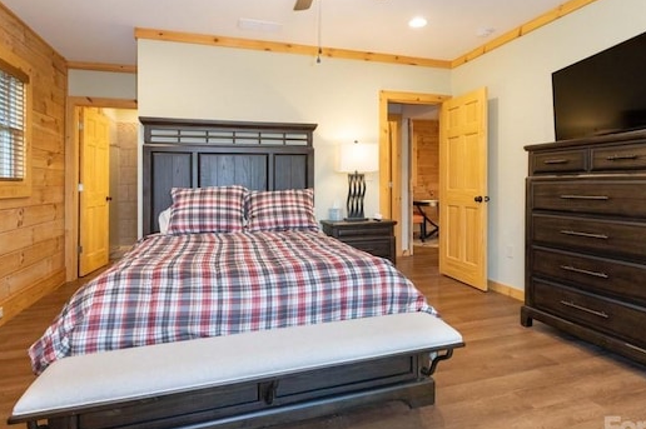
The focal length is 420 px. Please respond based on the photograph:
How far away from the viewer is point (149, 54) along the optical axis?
13.3 ft

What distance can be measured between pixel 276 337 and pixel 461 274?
339 centimetres

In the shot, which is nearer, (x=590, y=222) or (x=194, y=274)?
(x=194, y=274)

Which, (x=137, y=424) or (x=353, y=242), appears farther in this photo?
(x=353, y=242)

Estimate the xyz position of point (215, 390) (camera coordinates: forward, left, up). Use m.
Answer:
(1.62, 0.41, -0.68)

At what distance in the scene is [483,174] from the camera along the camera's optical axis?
4.22 metres

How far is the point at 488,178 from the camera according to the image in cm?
442

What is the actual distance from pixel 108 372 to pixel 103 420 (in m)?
0.20

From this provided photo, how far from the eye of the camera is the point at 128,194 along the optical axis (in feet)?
24.2

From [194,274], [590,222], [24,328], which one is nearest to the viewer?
[194,274]

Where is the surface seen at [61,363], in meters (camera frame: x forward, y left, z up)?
(1.59, 0.98, -0.56)

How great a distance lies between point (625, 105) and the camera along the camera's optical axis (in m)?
2.66

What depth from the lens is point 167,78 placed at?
4104 millimetres

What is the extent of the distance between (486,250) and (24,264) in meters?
4.45

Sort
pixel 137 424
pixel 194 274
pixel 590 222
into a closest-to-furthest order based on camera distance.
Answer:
pixel 137 424
pixel 194 274
pixel 590 222

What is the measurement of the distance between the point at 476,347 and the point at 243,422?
5.85 ft

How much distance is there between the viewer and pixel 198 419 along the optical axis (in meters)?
1.63

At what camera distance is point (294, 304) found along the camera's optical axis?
1.98m

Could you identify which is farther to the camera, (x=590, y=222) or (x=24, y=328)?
(x=24, y=328)

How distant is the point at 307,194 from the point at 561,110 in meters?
2.21

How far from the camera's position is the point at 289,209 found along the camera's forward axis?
369cm

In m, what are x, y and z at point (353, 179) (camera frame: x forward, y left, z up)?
(4.57, -0.34, 0.38)

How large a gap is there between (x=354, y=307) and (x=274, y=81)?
119 inches
